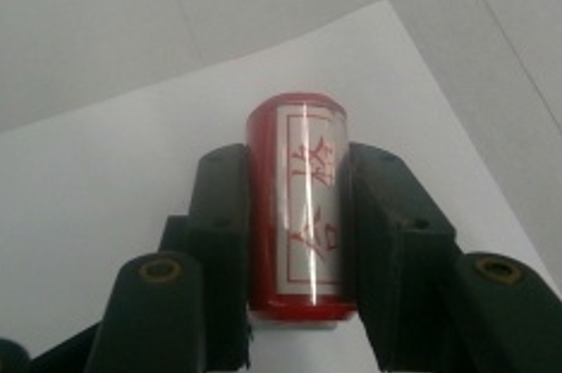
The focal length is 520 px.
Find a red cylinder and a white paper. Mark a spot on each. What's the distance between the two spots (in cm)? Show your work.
Red cylinder: pixel (297, 144), depth ≈ 9.4 cm
White paper: pixel (41, 204), depth ≈ 13.9 cm
Gap in the image plane ≈ 6.6 cm
Depth gap = 13.9 - 9.4 = 4.5 cm
Straight-line distance = √(gap in the image plane² + depth gap²) = √(6.6² + 4.5²) = 8.0 cm
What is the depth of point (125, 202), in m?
0.140
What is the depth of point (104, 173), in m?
0.142
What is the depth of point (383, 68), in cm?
15.6
